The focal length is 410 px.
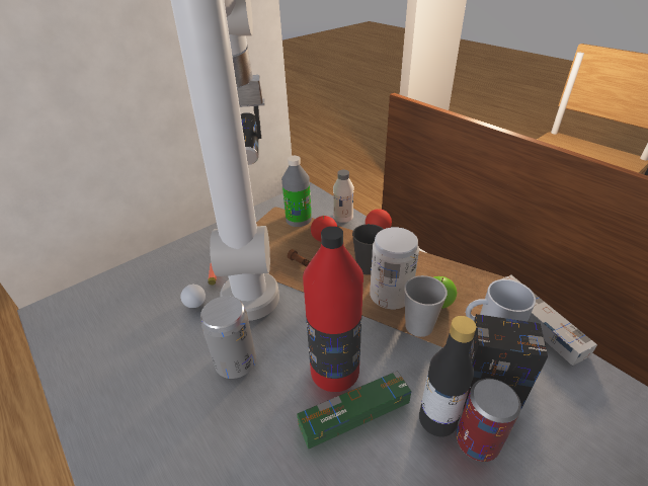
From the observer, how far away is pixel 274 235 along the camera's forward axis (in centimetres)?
106.2

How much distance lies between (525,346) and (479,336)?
6.4cm

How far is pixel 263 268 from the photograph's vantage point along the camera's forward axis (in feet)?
2.543

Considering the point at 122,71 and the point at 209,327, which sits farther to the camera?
the point at 122,71

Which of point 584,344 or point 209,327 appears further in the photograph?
point 584,344

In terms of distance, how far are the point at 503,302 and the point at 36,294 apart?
1066 mm

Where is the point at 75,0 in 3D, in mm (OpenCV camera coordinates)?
(-472, -460, 785)

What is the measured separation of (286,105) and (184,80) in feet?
1.027

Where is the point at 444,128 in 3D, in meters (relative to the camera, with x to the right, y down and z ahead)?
(0.359, -0.341, 1.227)

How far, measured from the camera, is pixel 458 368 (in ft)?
1.806

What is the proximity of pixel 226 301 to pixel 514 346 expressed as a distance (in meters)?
0.452

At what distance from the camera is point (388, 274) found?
791mm

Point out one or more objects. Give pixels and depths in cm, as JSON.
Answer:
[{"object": "ball", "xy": [379, 218], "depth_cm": 100.6}, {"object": "bottle", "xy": [343, 197], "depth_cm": 105.2}, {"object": "box", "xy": [507, 352], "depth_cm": 59.4}, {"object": "can", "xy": [487, 419], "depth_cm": 54.6}]

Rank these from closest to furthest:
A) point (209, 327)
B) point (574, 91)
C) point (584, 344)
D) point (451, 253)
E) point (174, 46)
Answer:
point (209, 327) → point (584, 344) → point (174, 46) → point (451, 253) → point (574, 91)

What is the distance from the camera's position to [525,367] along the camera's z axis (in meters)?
0.603

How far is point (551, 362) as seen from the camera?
29.33 inches

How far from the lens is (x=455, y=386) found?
0.560 metres

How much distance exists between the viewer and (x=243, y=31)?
74.1 cm
